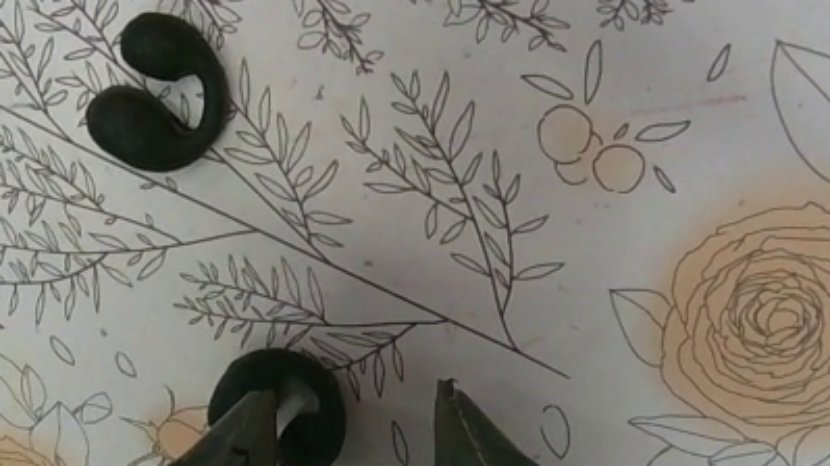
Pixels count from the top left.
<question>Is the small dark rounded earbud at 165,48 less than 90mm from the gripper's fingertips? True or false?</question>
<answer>True</answer>
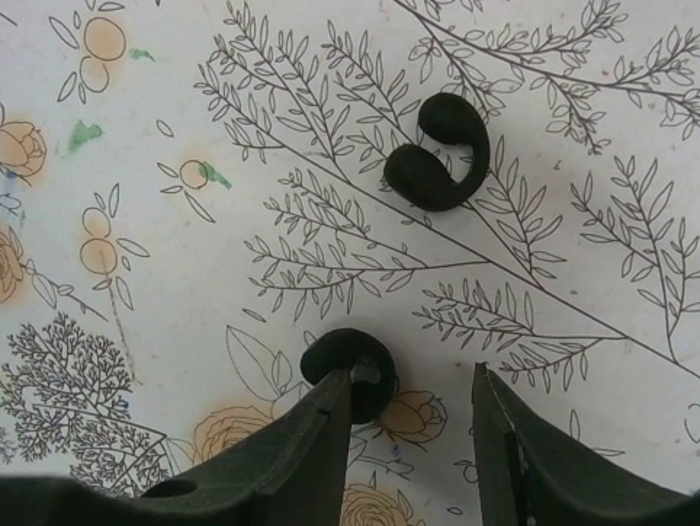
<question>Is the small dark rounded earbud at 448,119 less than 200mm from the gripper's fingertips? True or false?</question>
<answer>True</answer>
